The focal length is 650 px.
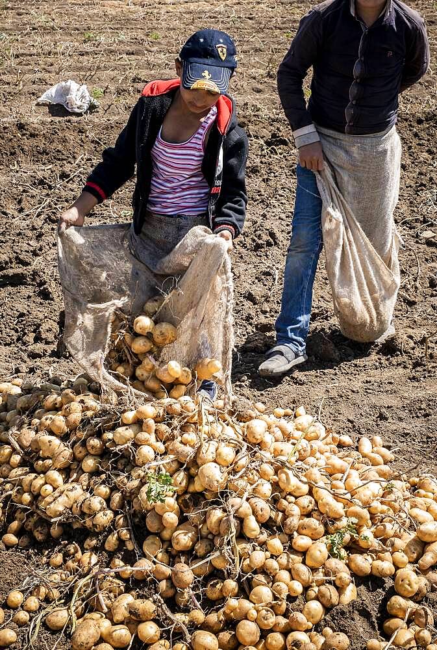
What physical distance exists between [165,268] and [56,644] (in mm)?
1629

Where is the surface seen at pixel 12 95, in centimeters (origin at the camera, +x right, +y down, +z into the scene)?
(-200, -222, 628)

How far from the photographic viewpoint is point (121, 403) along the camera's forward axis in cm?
277

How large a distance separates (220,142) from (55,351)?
1.75m

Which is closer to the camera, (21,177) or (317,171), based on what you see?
(317,171)

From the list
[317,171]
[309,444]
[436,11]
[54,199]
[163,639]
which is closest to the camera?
[163,639]

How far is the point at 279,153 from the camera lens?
5.80 m

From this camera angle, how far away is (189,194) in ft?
10.3

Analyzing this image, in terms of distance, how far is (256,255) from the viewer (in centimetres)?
497

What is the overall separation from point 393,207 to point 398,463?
1619mm

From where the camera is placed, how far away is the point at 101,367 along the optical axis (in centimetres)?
285

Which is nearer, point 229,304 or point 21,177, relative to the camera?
point 229,304

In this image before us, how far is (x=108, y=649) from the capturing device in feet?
7.18

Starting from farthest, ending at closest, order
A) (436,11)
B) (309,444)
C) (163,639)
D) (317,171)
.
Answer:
(436,11)
(317,171)
(309,444)
(163,639)

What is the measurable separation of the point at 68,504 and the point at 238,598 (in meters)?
0.73

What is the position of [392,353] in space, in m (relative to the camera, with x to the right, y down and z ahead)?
(1.12, 0.19, 4.17)

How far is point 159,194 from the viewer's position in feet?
10.4

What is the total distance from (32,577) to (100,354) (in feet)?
3.21

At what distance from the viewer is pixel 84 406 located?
278 cm

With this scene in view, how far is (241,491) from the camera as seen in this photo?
8.00ft

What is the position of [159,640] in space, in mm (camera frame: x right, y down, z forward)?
(-206, 1100, 2256)

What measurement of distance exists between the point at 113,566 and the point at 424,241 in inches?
149

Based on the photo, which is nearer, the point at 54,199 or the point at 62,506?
the point at 62,506
